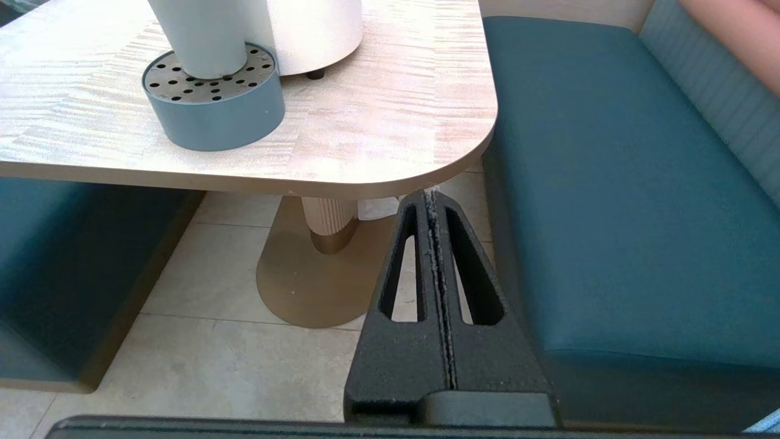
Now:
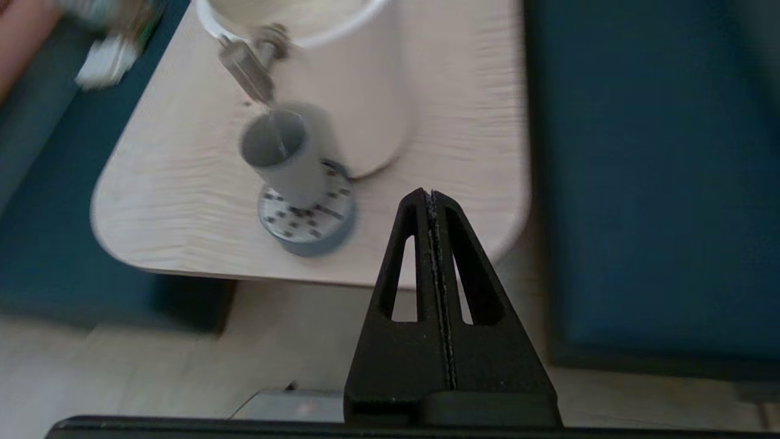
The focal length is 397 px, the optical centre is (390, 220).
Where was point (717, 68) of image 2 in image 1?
[658, 102]
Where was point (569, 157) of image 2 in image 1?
[529, 163]
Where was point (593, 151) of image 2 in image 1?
[553, 158]
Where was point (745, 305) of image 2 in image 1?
[739, 306]
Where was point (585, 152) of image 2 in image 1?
[545, 158]
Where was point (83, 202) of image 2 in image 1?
out of view
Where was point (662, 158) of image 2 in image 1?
[623, 167]
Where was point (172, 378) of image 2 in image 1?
out of view
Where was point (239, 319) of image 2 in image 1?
[126, 366]
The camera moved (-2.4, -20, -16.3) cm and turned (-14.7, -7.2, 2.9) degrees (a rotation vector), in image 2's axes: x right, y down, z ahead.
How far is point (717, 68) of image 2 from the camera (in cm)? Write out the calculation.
Match in image 1: (658, 102)
Lens distortion: small
Corrected for the turn = (658, 102) rotated by (14.7, 7.2, -2.9) degrees = (772, -62)
Disparity in y = -62 - 68 = -130 px
Pixels from centre = -62 - 220 = -282 px
Depth = (focal length · move down - pixels from centre · move ahead) / disparity = (397 · (-20) - (-282) · (-16.3)) / (-130) = (-7940 - 4596.6) / (-130) = -12536.6 / (-130) = 96.4 cm
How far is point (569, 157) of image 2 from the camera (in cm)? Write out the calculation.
Match in image 1: (529, 163)
Lens distortion: small
Corrected for the turn = (529, 163) rotated by (14.7, 7.2, -2.9) degrees = (596, 36)
Disparity in y = 36 - 157 = -121 px
Pixels from centre = 36 - 220 = -184 px
Depth = (focal length · move down - pixels from centre · move ahead) / disparity = (397 · (-20) - (-184) · (-16.3)) / (-121) = (-7940 - 2999.2) / (-121) = -10939.2 / (-121) = 90.4 cm
